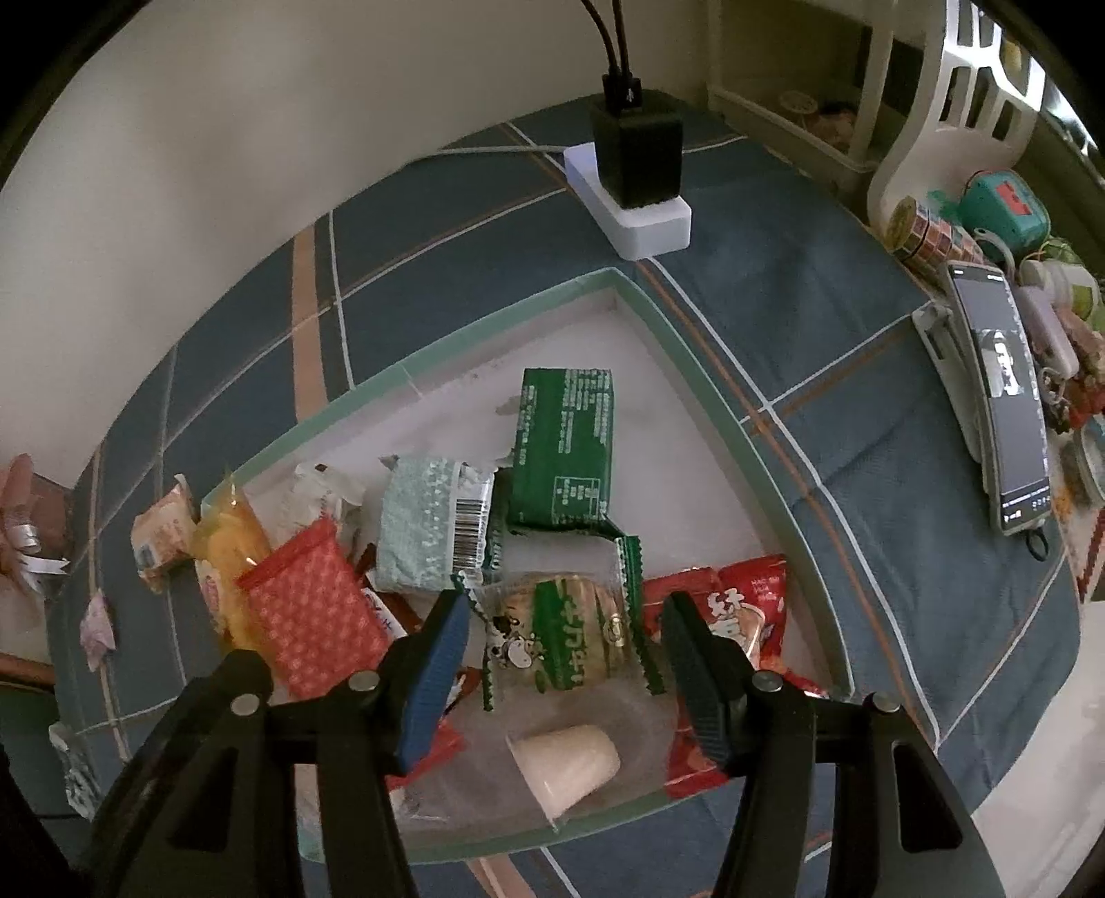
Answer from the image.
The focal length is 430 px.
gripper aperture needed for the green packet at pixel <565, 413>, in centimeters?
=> 4.1
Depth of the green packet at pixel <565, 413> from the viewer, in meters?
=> 0.180
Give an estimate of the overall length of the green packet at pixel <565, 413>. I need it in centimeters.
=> 7.1
